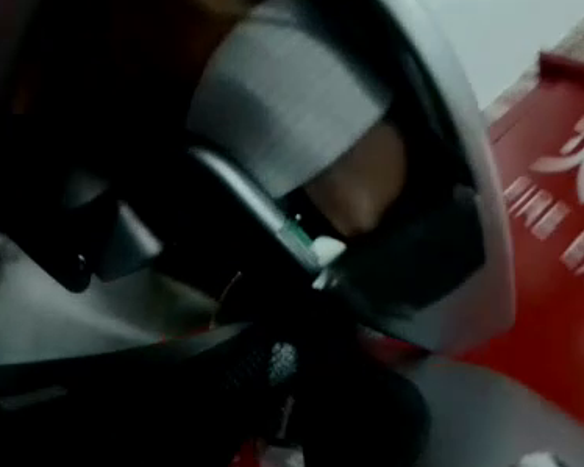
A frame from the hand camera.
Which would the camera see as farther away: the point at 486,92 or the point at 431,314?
the point at 486,92

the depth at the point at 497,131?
roughly 33.2 cm

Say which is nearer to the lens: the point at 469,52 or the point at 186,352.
the point at 186,352

